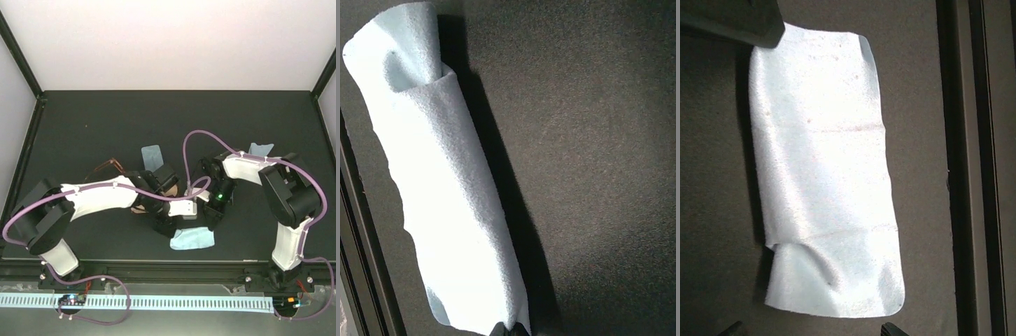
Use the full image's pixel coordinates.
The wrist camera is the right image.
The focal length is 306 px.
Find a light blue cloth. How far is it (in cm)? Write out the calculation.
Pixel: (823, 175)
Edge pixels: (813, 30), (836, 317)
Span in pixels = √((836 − 813)² + (317 − 30)²) = 288 px
Actual span ≈ 13.0 cm
Distance from the camera = focal length × actual span / span in pixels = 306 × 13.0 / 288 = 13.8 cm
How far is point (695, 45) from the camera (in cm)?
13.8
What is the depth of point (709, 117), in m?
0.137
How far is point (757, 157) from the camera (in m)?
0.134
